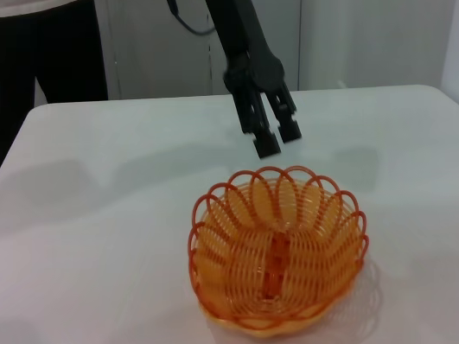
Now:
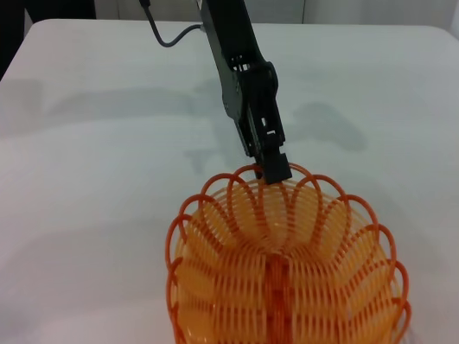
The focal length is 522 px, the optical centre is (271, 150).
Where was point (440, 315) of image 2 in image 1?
out of view
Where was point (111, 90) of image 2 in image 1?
[109, 173]
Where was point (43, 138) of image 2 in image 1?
[41, 230]
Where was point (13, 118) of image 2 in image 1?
[11, 211]
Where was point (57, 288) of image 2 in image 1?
out of view
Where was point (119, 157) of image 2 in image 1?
[117, 245]
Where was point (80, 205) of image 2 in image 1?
[77, 301]
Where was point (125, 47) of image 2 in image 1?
[123, 127]
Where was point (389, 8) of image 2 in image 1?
[382, 66]
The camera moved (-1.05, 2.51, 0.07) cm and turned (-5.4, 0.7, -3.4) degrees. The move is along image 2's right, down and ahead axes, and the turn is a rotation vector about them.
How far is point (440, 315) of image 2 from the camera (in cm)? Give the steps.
In image 1: out of view, so can't triangulate
Depth: about 35.2 cm
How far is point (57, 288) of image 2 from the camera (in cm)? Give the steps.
In image 1: out of view, so can't triangulate
Depth: about 34.0 cm
